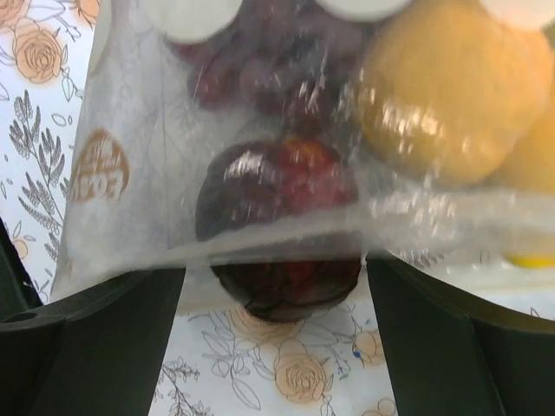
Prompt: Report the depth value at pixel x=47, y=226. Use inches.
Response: 7.2 in.

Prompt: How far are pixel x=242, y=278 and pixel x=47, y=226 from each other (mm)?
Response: 127 mm.

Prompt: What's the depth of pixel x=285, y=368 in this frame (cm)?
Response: 17.3 cm.

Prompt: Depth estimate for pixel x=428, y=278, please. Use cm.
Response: 10.4 cm.

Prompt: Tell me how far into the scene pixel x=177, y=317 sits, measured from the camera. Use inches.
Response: 7.0 in.

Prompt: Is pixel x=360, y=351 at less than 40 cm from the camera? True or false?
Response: True.

